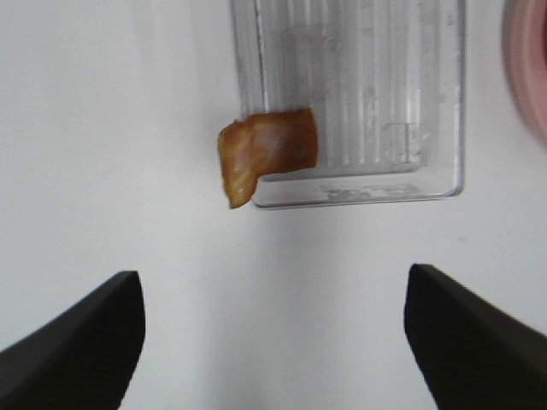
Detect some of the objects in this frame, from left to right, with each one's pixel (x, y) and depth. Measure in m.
clear plastic tray: [381, 80], 0.292 m
pink plate: [526, 35], 0.274 m

